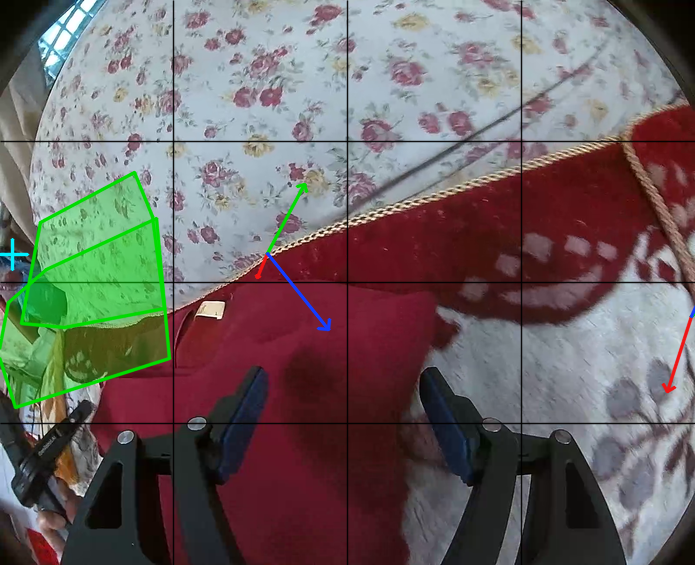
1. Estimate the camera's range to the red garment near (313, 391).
132 mm
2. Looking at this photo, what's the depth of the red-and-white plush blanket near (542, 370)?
105 mm
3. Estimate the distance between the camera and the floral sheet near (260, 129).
191 mm
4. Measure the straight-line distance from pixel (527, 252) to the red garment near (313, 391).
158 mm
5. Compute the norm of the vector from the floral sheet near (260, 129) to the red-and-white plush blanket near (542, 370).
266 mm
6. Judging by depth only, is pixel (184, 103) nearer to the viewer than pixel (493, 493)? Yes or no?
no
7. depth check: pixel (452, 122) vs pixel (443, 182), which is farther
pixel (443, 182)
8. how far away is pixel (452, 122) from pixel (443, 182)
53 mm
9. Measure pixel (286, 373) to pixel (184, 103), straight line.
279 mm
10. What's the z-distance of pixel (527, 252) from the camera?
144 mm
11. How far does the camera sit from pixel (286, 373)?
140 mm
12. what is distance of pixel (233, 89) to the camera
176 mm
